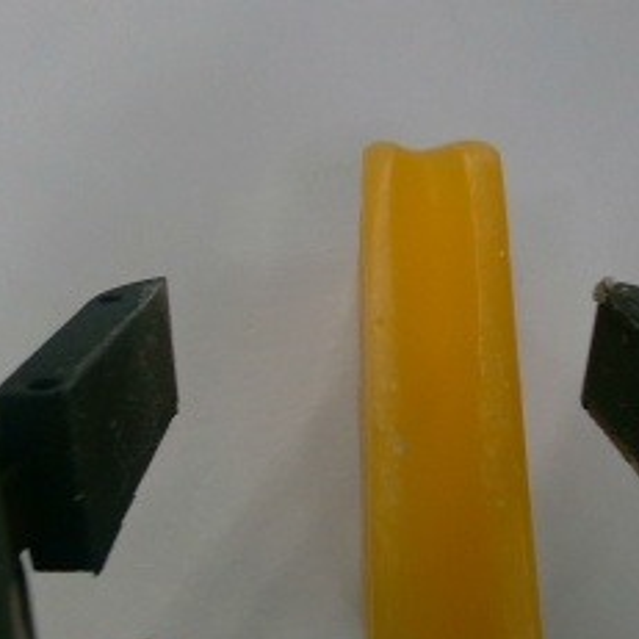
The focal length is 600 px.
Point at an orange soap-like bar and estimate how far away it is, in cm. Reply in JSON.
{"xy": [446, 493], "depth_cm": 10.8}
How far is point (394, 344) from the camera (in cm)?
11.6
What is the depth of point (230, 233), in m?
0.195
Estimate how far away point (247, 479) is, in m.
0.175
